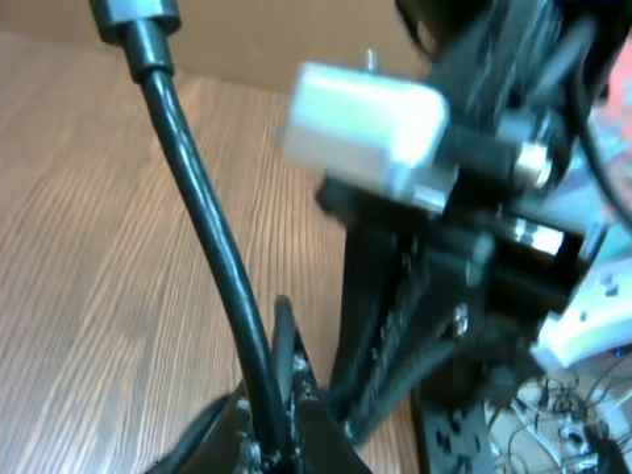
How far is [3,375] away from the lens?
0.378 meters

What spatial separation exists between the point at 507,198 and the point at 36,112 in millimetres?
693

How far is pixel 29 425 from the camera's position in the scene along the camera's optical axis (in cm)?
35.9

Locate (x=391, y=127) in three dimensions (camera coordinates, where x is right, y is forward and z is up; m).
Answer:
(0.018, 0.104, 0.026)

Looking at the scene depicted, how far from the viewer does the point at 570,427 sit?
1.505 meters

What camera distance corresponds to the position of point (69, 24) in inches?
28.20

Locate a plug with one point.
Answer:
(134,15)

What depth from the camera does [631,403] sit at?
142.5 centimetres

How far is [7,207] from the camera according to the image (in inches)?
19.44

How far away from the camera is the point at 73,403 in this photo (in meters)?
0.381

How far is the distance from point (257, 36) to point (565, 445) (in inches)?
61.77

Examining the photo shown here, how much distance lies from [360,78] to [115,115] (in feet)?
2.134

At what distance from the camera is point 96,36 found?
733mm

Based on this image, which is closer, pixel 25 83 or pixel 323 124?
pixel 323 124

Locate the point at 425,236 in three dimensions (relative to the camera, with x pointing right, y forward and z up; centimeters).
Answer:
(3.8, 15.3, 0.0)

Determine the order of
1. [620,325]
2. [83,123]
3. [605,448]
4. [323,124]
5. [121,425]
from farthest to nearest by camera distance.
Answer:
[605,448] → [83,123] → [121,425] → [620,325] → [323,124]

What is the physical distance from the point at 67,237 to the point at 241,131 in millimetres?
329

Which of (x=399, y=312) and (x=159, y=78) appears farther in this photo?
(x=399, y=312)
